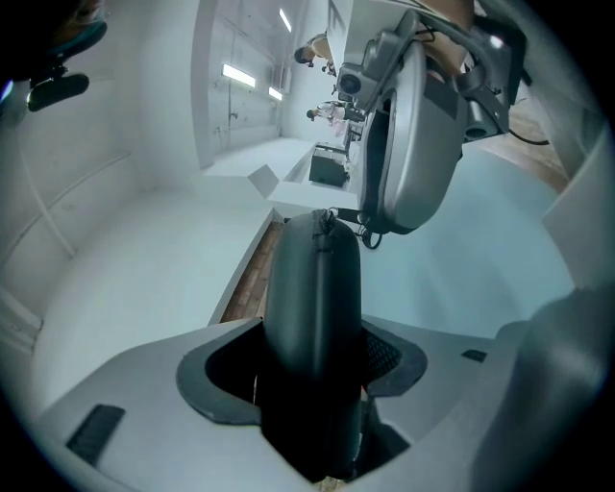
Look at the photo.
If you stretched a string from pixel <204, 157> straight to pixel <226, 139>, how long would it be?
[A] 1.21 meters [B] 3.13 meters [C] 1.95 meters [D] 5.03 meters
C
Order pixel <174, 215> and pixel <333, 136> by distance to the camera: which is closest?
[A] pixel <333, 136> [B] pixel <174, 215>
B
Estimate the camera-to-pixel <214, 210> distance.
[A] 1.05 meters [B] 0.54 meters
A
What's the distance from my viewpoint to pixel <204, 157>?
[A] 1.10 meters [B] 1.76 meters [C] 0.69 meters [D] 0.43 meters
A
